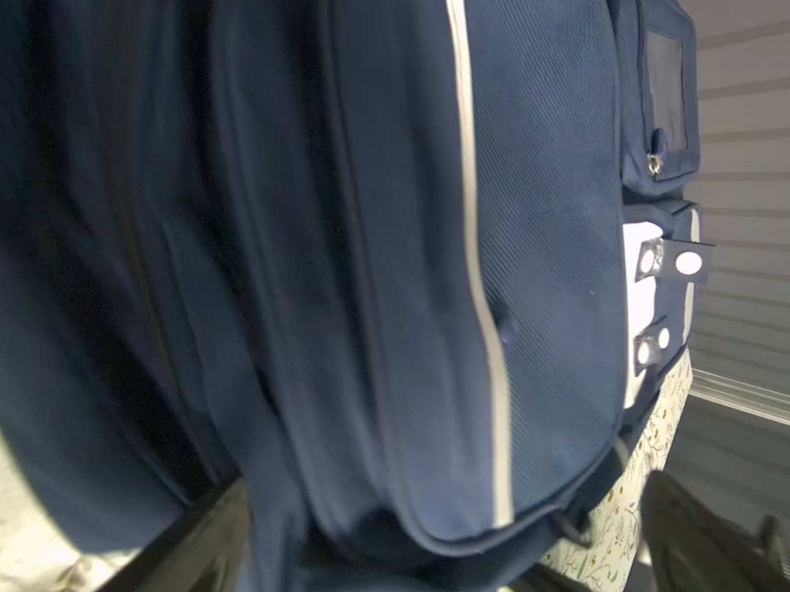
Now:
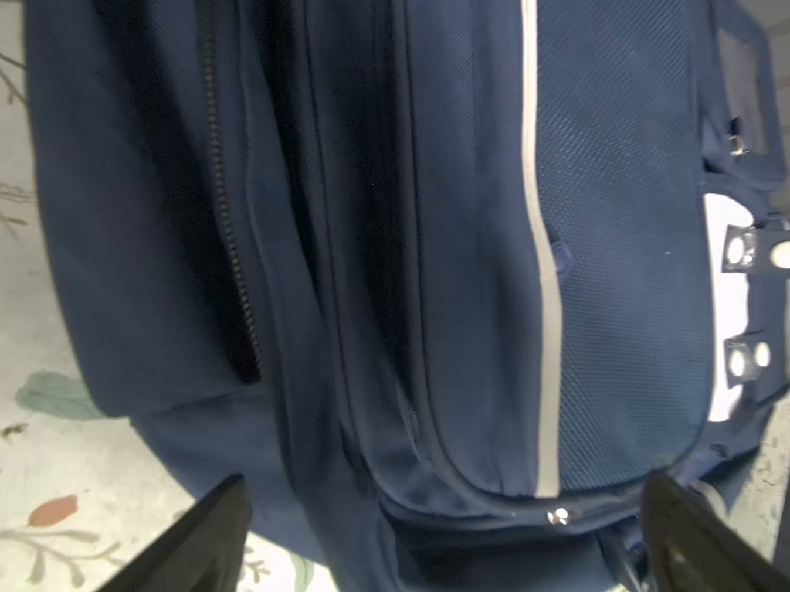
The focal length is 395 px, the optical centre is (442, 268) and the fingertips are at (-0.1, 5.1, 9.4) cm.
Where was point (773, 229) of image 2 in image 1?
[679, 237]
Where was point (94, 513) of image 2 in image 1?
out of view
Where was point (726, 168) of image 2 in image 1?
[643, 190]
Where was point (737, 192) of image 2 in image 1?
[650, 216]
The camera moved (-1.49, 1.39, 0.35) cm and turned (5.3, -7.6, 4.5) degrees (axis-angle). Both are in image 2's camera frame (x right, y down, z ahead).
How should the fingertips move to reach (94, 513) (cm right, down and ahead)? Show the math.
Match in image 1: out of view, so can't triangulate
Depth by eye ≈ 13.0 cm
Right of the camera ≈ -11.5 cm
Down from the camera ≈ 7.5 cm
Offset = (right, down, depth) - fingertips = (-11.5, 7.5, 13.0) - (-0.1, 5.1, 9.4) = (-11.4, 2.4, 3.6) cm
Between the fingers? no
